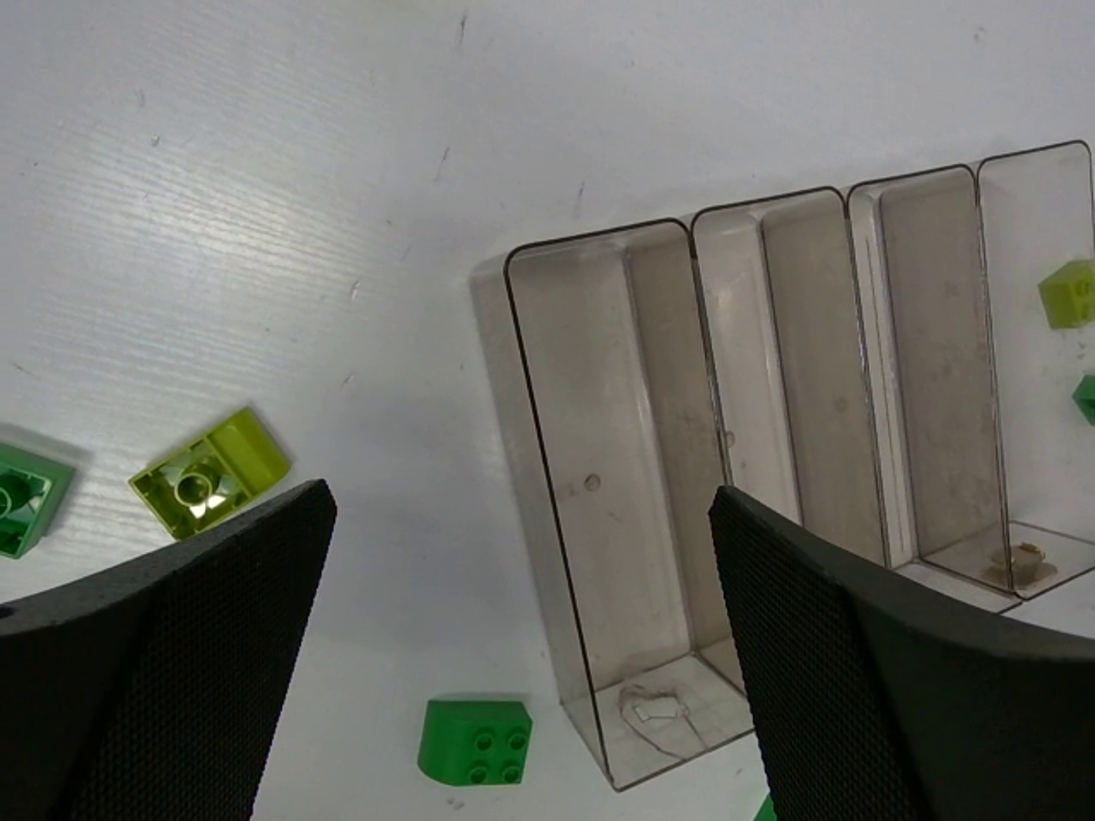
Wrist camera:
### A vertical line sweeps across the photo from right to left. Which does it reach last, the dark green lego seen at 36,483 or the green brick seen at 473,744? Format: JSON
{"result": "the dark green lego"}

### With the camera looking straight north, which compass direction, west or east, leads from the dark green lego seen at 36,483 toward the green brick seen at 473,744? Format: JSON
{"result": "east"}

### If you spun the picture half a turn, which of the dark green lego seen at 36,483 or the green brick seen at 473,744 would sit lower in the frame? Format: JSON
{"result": "the dark green lego"}

